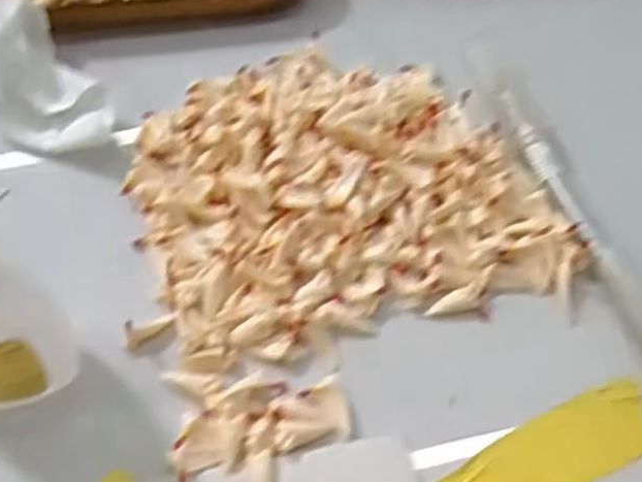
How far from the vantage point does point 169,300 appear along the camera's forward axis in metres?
0.20

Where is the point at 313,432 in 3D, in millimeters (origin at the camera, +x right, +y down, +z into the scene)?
(-2, 49, 187)

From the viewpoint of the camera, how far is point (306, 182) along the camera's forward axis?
219 millimetres

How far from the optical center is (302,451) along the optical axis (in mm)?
185

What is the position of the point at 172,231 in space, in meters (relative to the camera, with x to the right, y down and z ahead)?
(-0.043, -0.003, 0.211)

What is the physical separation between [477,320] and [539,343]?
0.057 feet

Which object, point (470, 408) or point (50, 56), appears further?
point (50, 56)

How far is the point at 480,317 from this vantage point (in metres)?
0.22

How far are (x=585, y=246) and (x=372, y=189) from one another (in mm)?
61

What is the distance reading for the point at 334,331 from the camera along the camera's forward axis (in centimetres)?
20.5

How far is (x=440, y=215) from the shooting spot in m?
0.23

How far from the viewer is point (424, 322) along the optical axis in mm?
213

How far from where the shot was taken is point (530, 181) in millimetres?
239

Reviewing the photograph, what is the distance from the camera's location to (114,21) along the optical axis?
252mm

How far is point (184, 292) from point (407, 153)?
0.08m

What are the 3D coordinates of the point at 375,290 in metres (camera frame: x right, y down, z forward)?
(0.014, 0.014, 0.211)

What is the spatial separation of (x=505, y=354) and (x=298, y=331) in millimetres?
57

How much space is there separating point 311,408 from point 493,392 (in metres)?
0.05

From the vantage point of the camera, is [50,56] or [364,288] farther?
[50,56]

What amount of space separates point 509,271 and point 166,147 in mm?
107
